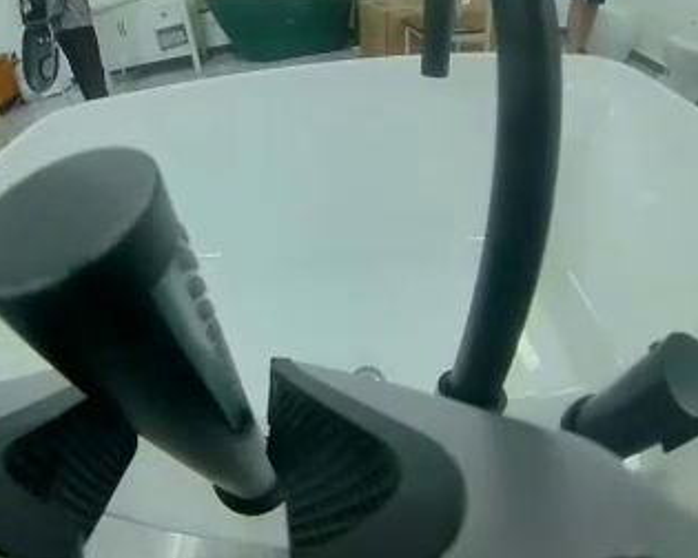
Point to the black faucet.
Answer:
(506, 145)

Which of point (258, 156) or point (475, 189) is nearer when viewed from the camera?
point (258, 156)

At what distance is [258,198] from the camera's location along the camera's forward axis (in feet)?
2.536

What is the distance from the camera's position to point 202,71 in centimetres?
227.3

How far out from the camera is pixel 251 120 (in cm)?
65.3

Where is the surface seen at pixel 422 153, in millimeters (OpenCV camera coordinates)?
(178, -274, 770)

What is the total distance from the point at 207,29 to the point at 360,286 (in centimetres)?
304.3

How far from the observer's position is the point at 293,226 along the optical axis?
83.7cm

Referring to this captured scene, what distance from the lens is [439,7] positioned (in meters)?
0.210

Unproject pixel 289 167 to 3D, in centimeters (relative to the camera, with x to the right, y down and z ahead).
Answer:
(-12.6, -25.3, 73.7)

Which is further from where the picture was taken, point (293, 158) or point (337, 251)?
point (337, 251)

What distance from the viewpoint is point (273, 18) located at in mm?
2071

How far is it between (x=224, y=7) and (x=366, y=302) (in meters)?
2.581

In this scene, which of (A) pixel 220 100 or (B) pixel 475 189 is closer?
(A) pixel 220 100

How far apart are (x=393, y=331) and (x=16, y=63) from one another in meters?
4.388

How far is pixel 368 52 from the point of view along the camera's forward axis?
201.0 centimetres

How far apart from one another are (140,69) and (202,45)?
69.7 centimetres

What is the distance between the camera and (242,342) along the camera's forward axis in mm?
749
